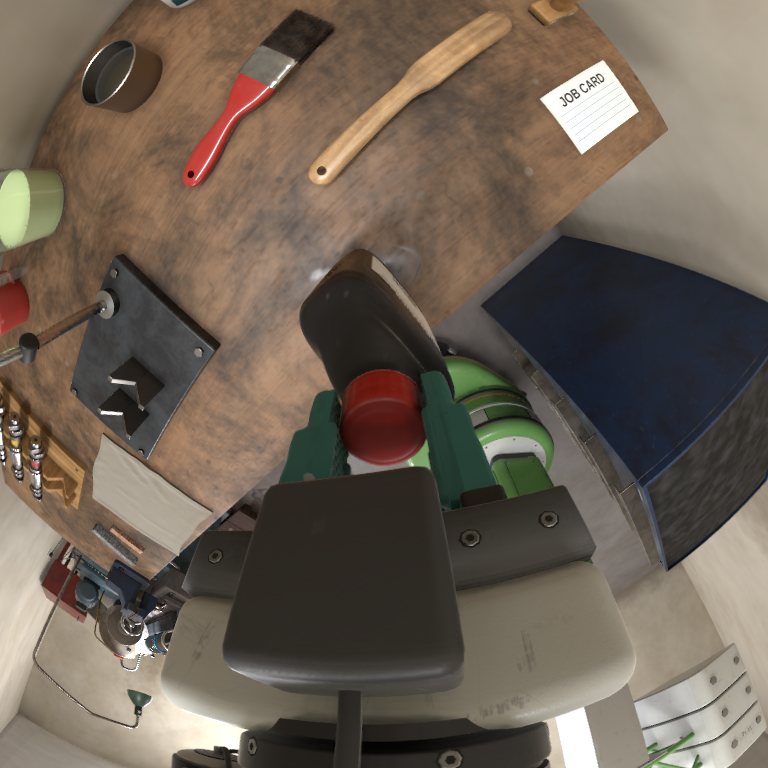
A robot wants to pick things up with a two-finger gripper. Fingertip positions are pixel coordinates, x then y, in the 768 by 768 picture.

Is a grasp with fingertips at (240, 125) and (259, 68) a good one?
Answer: No

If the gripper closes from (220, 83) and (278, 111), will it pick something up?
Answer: Yes

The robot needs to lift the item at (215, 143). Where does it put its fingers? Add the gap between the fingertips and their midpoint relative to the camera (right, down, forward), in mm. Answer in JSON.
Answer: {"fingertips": [[225, 86], [275, 108]], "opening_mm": 68, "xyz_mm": [-134, -285, 220]}

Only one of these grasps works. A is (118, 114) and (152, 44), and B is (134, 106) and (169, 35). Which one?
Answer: A

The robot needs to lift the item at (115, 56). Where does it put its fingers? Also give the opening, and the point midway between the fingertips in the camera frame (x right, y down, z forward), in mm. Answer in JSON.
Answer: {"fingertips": [[109, 114], [151, 46]], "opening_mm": 90, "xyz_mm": [-276, -330, 166]}

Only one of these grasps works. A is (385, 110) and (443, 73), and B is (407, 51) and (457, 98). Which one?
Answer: B

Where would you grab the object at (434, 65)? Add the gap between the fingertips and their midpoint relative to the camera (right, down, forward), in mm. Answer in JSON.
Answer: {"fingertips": [[394, 74], [434, 106]], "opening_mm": 51, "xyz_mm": [29, -277, 223]}

